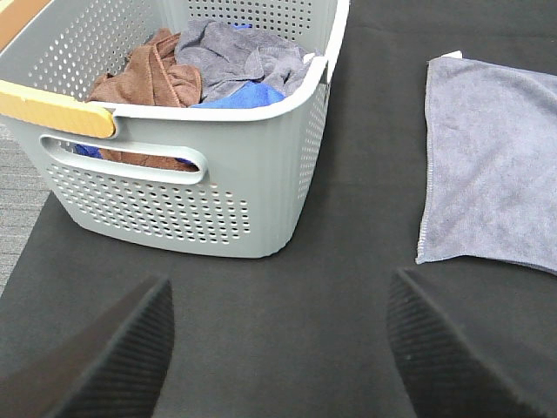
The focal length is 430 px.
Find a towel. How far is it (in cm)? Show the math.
Location: (232, 57)
Edges: (177, 60), (303, 60)
Apparent size = 303 - 177 = 126 px
Actual size ≈ 15.4 cm
Depth = focal length * actual size / apparent size = 430 * 15.4 / 126 = 52.6 cm
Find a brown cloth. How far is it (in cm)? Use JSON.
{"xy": [151, 80], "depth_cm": 48.0}
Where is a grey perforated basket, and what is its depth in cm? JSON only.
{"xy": [237, 208], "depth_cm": 33.1}
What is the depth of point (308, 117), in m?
0.295
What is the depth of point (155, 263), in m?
0.409
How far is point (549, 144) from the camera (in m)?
0.508
